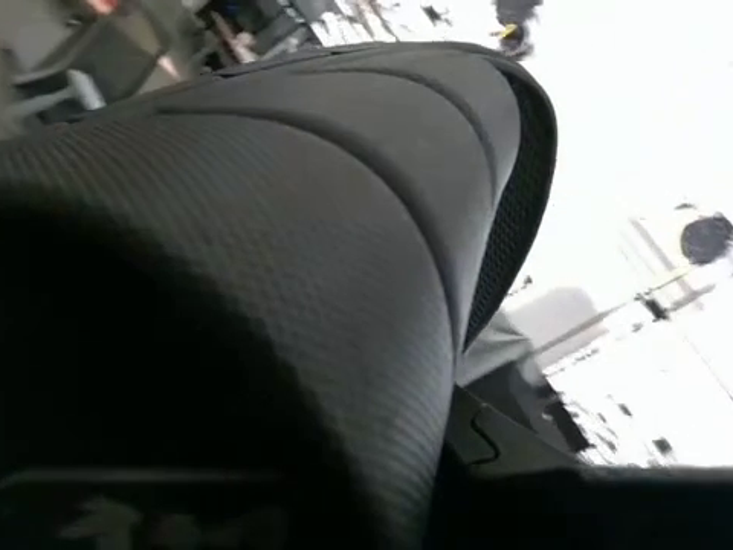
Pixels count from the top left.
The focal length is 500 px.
(1) Less than 2m between the lens and the spot at 706,309?
Solution: Nope.
(2) How far do you reckon the spot at 716,106 is from the spot at 687,93?
Solution: 0.17m.
(3) Estimate the camera's range to the spot at 716,106.
Solution: 3.07m.
(4) What's the distance from my viewpoint to the spot at 548,353?
Solution: 3.43m.
(5) Between the spot at 666,153 and the spot at 689,512, which is at greater depth?
Solution: The spot at 666,153.
(6) What's the z-distance of the spot at 687,93 from the camera?
Solution: 3.11m.
(7) Give me the depth of the spot at 730,159.
Solution: 3.07m.
(8) Measure the spot at 666,153 to the spot at 548,353, straight line.
Solution: 1.44m.
